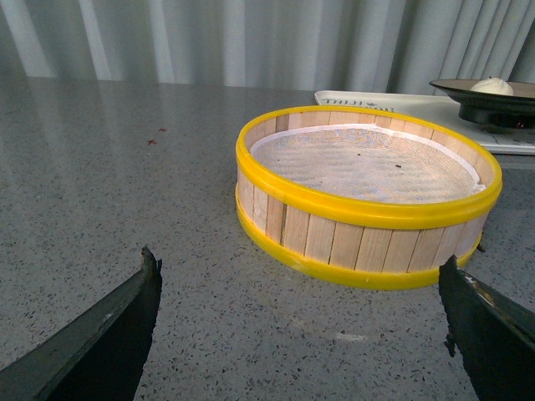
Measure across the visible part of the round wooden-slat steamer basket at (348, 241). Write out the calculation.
Real size ≈ 18.1 cm
Edges: (237, 177), (485, 218)
Apparent size = √((485 - 237)² + (218 - 177)²) = 251 px
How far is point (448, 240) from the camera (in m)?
0.220
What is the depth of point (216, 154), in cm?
41.4
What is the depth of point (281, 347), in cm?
18.8
